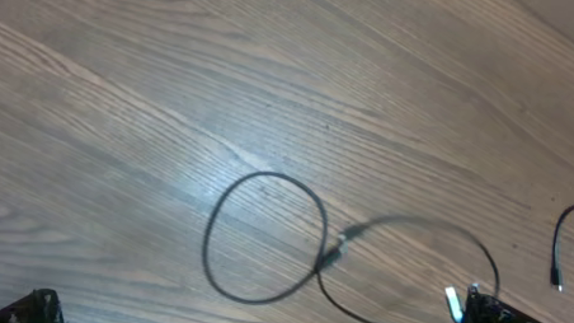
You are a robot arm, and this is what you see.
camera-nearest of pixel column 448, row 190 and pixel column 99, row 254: Pixel column 99, row 254
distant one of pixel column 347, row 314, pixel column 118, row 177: Pixel column 347, row 314
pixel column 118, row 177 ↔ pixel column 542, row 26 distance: 61.6 centimeters
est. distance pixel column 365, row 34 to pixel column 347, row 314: 34.4 centimeters
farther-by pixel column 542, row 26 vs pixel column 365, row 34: 8.8 centimeters
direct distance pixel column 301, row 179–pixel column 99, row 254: 23.4 centimeters
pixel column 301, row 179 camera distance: 48.7 centimeters
